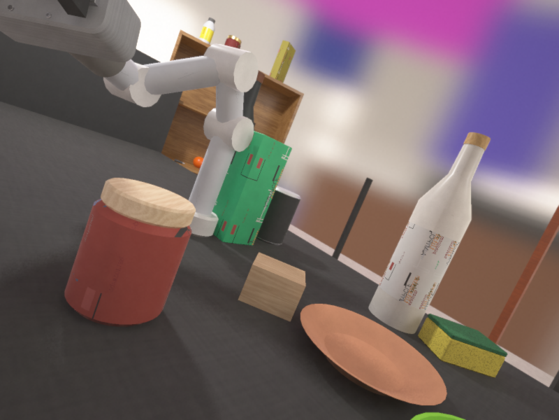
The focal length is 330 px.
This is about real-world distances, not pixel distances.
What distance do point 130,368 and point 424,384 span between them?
270 mm

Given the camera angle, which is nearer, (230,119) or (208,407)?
(208,407)

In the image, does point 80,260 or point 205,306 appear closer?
point 80,260

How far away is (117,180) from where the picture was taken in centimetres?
25.5

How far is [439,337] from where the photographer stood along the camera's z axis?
0.443 m

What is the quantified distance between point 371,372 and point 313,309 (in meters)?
0.087

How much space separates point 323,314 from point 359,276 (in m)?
0.336

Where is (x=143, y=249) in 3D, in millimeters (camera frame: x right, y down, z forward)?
(-95, 28, 231)

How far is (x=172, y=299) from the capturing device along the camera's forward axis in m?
0.314

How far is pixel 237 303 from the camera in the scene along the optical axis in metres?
0.360

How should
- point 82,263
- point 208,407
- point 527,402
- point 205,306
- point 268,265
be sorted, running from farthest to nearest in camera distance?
1. point 527,402
2. point 268,265
3. point 205,306
4. point 82,263
5. point 208,407

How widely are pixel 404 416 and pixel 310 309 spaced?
0.438 ft

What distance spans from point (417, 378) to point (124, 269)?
29.8cm

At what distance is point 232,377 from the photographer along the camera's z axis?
24.2 cm

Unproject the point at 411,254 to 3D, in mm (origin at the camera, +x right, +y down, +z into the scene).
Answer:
(191, 64, 475)

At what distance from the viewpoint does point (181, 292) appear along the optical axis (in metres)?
0.334

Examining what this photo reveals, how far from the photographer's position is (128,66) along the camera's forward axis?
0.421 metres

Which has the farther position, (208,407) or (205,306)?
(205,306)

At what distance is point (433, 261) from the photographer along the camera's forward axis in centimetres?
46.4

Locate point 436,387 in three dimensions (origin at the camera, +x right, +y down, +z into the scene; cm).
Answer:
(15.0, 16.9, 31.5)

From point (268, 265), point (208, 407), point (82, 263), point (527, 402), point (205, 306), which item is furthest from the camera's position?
point (527, 402)

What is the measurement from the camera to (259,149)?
0.531 m

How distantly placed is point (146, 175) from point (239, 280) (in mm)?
537
